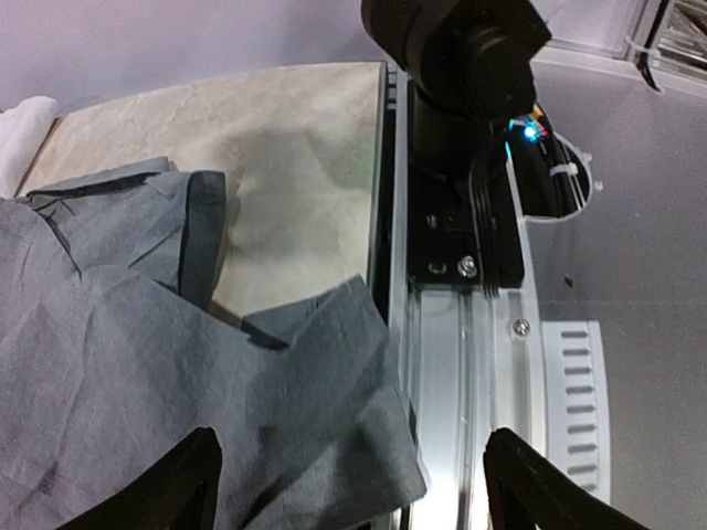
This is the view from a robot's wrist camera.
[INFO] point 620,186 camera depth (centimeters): 23.1
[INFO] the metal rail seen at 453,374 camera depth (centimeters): 18.5
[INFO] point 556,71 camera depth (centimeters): 30.7
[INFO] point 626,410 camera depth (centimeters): 15.8
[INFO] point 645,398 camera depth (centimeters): 15.9
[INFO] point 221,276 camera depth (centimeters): 23.4
